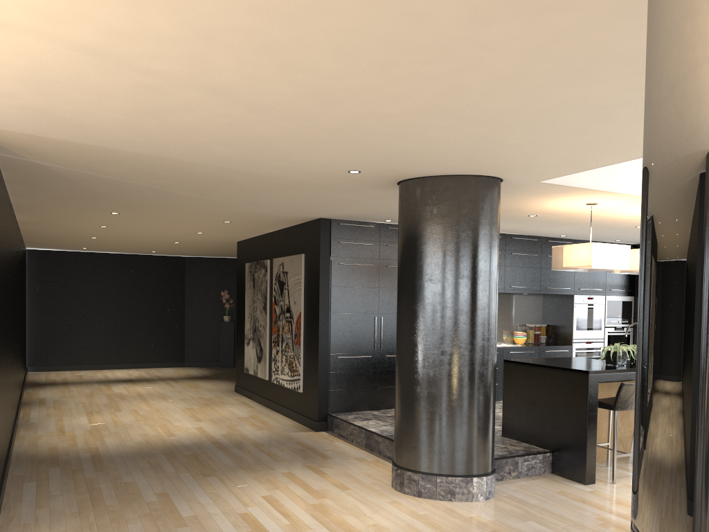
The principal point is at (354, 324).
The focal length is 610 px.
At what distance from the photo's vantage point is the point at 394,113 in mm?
3451

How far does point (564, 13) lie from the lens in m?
2.24

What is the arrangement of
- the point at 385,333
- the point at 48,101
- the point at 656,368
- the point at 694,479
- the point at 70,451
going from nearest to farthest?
the point at 694,479 → the point at 656,368 → the point at 48,101 → the point at 70,451 → the point at 385,333

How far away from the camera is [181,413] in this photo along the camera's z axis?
898 cm

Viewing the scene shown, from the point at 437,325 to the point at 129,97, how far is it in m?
2.95

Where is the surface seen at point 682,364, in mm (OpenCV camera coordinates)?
(219, 26, 408)

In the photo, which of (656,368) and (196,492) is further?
(196,492)

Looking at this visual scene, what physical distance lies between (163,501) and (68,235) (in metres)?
6.98

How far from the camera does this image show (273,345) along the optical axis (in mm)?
9227

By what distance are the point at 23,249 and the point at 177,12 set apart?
10460mm

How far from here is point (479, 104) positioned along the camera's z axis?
3.28m

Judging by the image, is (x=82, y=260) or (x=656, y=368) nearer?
(x=656, y=368)

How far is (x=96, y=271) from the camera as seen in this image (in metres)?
14.2

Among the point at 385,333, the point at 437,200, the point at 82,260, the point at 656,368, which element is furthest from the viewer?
the point at 82,260

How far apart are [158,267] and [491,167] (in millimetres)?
11578

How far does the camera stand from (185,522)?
4.57 m

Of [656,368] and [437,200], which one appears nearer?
[656,368]

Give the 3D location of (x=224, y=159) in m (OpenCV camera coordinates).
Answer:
(-0.99, -1.26, 4.66)

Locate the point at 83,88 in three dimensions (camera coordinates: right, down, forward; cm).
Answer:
(-139, -121, 312)

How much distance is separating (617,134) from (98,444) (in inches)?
241

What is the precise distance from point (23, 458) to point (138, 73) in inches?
192

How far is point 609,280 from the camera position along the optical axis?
10.1 m

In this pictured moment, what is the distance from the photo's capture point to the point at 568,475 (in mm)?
5870
